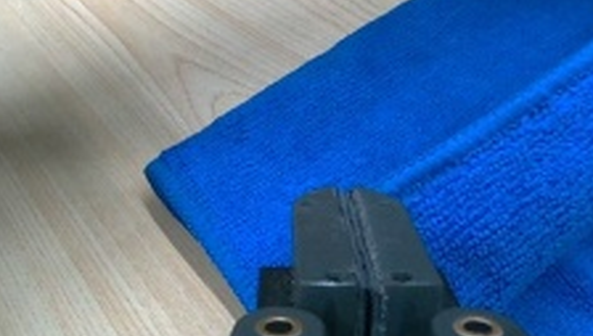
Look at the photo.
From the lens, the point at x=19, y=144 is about 0.22m away.
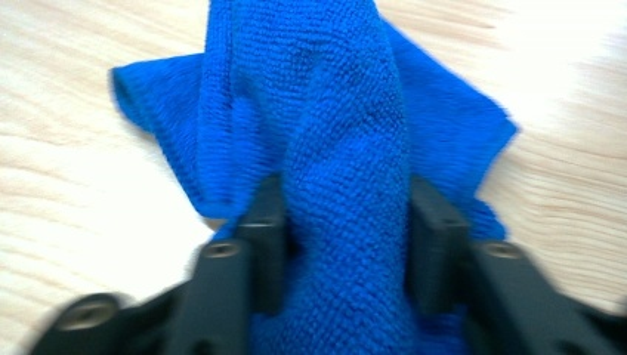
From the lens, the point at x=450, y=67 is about 0.16m away.
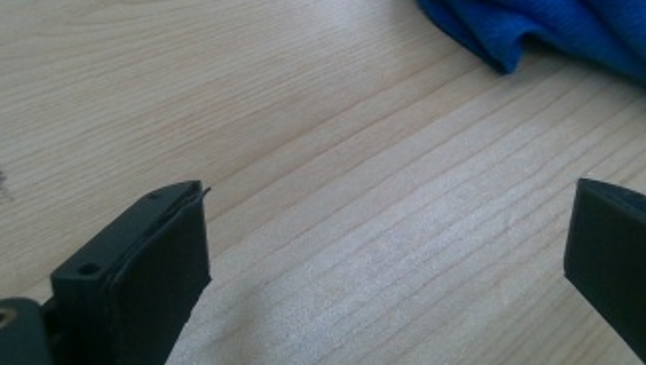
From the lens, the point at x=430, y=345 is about 0.11m away.
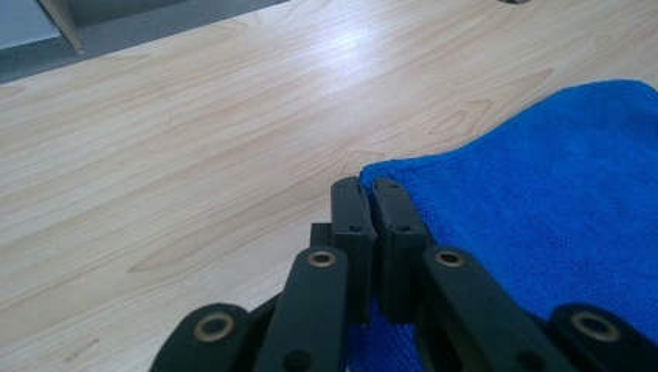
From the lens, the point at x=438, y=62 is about 0.27m away.
